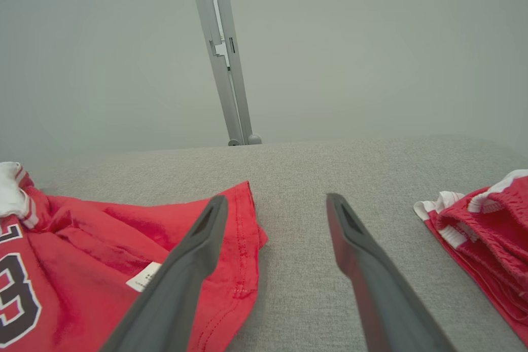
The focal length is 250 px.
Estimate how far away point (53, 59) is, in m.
0.673
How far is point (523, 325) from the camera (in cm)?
15.5
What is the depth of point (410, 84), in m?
0.622
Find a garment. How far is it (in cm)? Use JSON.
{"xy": [96, 253], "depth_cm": 21.9}
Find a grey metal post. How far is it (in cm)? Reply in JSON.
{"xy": [223, 77], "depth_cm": 66.1}
